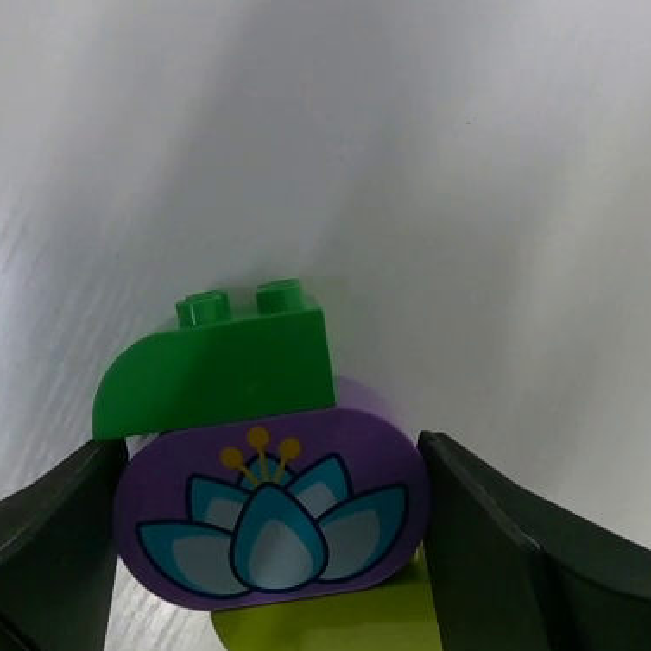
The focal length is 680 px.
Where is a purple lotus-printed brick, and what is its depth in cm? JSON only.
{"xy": [265, 510], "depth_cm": 13.0}
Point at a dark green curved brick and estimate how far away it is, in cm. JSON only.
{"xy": [230, 366], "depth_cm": 12.5}
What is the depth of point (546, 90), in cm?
15.0
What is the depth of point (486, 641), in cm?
10.1
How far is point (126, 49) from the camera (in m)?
0.146
